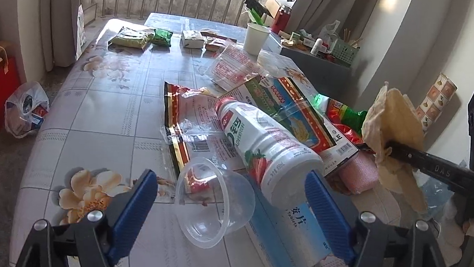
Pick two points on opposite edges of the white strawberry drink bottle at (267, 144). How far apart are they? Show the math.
Actual size: about 5.9 cm
Endpoints: (247, 169), (282, 126)
Size in pixels = sqrt((282 - 247)^2 + (169 - 126)^2) = 55 px
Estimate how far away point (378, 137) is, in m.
0.183
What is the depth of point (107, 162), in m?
0.229
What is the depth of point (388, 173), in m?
0.197
